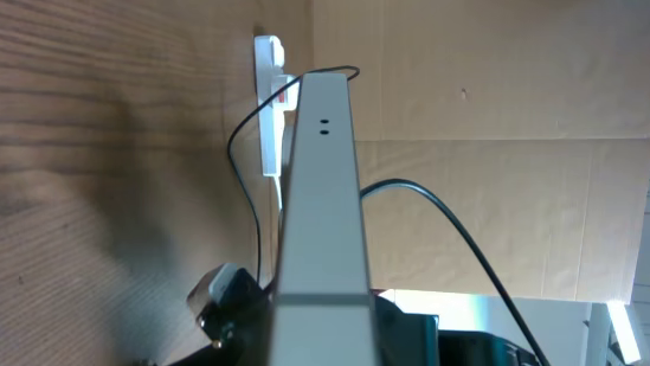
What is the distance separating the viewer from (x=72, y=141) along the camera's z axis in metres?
0.24

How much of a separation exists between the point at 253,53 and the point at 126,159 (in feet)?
1.03

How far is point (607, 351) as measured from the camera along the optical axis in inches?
124.17

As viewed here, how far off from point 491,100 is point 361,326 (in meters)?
0.93

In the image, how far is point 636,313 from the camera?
2.75 meters

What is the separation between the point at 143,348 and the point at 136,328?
0.02 m

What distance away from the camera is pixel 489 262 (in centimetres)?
97.5

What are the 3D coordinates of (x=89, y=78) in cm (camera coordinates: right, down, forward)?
(-15.3, -6.8, 24.8)

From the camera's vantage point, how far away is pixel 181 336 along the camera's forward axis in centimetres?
36.3

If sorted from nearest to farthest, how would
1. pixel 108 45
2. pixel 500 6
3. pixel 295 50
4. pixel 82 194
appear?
1. pixel 82 194
2. pixel 108 45
3. pixel 295 50
4. pixel 500 6

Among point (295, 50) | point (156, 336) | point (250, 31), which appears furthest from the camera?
point (295, 50)

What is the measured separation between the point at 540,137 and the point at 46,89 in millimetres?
937

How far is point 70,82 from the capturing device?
0.23 m

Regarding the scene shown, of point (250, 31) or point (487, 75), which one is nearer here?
point (250, 31)

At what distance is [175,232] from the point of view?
0.35 metres

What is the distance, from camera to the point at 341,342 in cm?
6.5

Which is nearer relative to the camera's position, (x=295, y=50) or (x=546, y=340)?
(x=295, y=50)

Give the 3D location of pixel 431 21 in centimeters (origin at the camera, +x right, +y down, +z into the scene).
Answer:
(24.4, -36.9, 87.9)

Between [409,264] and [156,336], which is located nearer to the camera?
[156,336]

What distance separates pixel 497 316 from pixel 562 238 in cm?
282.8

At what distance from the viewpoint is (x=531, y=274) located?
0.96 m

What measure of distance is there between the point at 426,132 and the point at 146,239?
758 millimetres

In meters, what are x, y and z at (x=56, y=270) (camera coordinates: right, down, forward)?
(-0.159, 0.052, 0.225)
